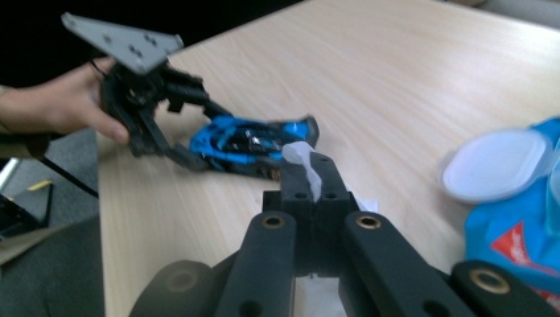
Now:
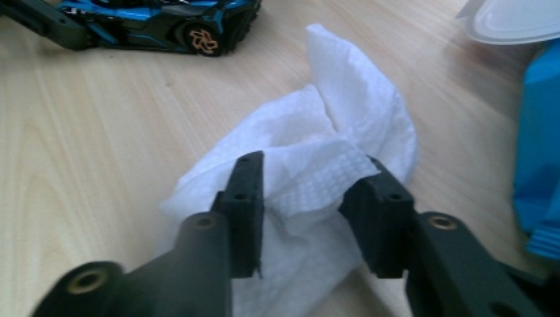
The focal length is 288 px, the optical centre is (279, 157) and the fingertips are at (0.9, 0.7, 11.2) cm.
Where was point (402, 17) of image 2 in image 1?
[404, 160]
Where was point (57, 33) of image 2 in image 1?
[192, 165]
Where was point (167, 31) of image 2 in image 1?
[257, 168]
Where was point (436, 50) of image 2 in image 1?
[425, 187]
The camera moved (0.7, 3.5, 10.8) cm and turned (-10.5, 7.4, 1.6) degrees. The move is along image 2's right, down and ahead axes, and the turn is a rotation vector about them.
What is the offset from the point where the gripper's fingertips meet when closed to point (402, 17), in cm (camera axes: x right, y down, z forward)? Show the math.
Match in image 1: (404, 160)
Lens distortion: small
With the camera's turn undone = (404, 160) rotated by (10.5, -7.4, -1.6) degrees = (363, 105)
Parallax in y = 105 - 17 = 88 px
Pixels from centre = 105 - 157 = -52 px
Depth = (focal length · move down - pixels from centre · move ahead) / parallax = (288 · 3.5 - (-52) · 10.8) / 88 = (1008 - (-561.6)) / 88 = 1569.6 / 88 = 17.8 cm
Right of the camera ≈ 7.7 cm
Down from the camera ≈ -8.8 cm
From the fingertips = (right, down, depth) - fingertips = (7.7, -8.8, 17.8) - (0.9, 0.7, 11.2) = (6.8, -9.5, 6.6) cm
Would the fingertips close on that exact spot? no
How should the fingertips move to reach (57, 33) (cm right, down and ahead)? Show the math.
Match in image 1: (192, 165)
Lens distortion: small
With the camera's turn undone = (192, 165) rotated by (10.5, -7.4, -1.6) degrees = (148, 114)
Parallax in x = 148 - 57 = 91 px
Pixels from centre = 148 - 279 = -131 px
Depth = (focal length · move right - pixels from centre · move ahead) / parallax = (288 · 0.7 - (-131) · 10.8) / 91 = (201.6 - (-1414.8)) / 91 = 1616.4 / 91 = 17.8 cm
Right of the camera ≈ -13.9 cm
Down from the camera ≈ -7.7 cm
From the fingertips = (right, down, depth) - fingertips = (-13.9, -7.7, 17.8) - (0.9, 0.7, 11.2) = (-14.8, -8.4, 6.6) cm
Would the fingertips close on that exact spot? no
